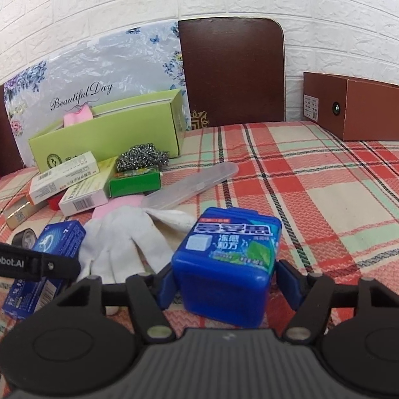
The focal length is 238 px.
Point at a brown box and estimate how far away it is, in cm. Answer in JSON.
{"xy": [371, 108], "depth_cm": 33.5}
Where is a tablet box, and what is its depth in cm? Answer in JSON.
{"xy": [56, 245], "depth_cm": 16.7}
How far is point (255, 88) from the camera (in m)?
0.459
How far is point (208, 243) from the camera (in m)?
0.118
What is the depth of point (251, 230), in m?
0.126
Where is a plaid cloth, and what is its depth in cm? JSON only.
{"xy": [355, 198], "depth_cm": 25.0}
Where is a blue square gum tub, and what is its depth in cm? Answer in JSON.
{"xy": [227, 261], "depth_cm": 10.8}
